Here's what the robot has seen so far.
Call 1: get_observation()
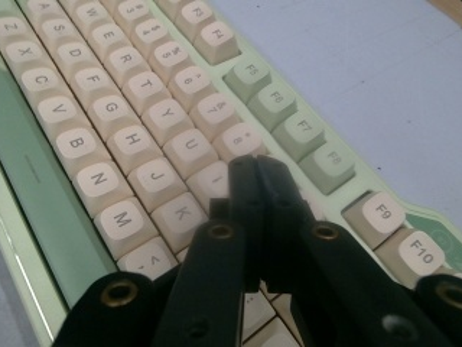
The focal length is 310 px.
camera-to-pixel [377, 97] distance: 22 centimetres
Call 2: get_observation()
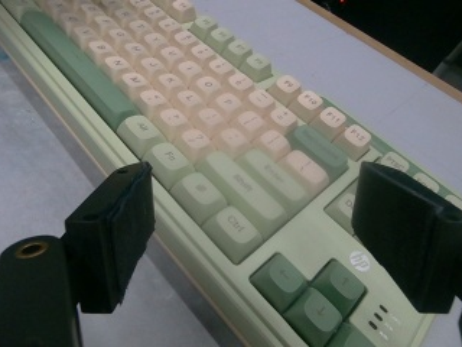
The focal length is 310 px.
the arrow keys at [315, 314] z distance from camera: 12 centimetres
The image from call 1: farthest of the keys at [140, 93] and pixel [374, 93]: pixel [374, 93]
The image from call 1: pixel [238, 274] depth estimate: 6 centimetres
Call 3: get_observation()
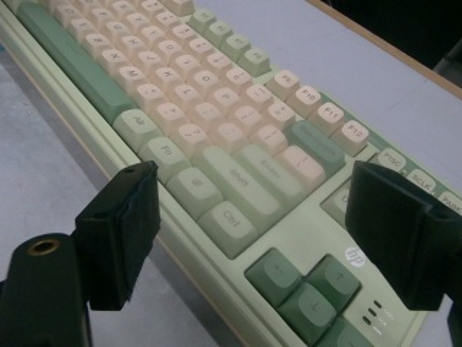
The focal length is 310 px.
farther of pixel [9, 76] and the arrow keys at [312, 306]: pixel [9, 76]
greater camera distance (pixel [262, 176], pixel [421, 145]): pixel [421, 145]
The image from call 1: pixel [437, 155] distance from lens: 20 centimetres
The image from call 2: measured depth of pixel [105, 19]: 22 centimetres
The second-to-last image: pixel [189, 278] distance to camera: 14 centimetres
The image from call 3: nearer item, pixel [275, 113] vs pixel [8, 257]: pixel [8, 257]
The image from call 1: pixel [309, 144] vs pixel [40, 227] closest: pixel [40, 227]
